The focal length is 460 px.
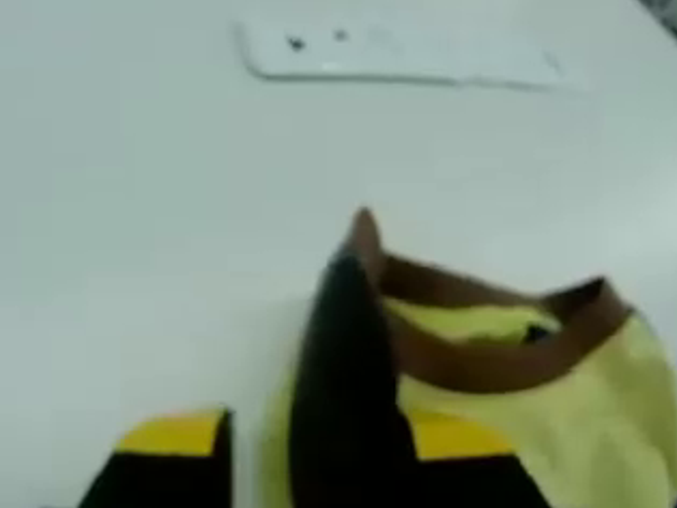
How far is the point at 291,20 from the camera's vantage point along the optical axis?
0.865 ft

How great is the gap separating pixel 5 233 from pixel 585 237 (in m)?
0.299

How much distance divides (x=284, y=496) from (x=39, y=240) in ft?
0.446

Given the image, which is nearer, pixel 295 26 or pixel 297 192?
pixel 297 192

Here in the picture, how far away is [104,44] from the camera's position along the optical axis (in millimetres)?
215

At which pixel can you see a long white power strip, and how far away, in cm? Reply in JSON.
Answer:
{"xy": [400, 50], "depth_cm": 27.8}

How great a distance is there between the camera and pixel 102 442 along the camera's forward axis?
0.435 feet

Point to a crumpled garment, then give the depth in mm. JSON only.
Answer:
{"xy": [583, 405], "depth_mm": 157}

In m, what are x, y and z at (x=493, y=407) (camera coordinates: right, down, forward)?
(0.057, 0.056, 0.154)

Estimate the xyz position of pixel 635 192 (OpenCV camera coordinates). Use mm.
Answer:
(221, -41, 286)

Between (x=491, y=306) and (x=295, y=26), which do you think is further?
(x=295, y=26)

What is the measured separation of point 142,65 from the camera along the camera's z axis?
0.702ft

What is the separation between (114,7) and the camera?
23.1 cm

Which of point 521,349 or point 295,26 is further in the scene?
point 295,26

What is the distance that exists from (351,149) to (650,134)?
311 millimetres

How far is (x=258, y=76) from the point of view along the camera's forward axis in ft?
0.761

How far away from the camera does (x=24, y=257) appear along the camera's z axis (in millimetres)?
152

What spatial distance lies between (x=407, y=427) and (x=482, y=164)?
0.191 m

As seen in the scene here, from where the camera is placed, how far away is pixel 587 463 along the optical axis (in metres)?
0.144
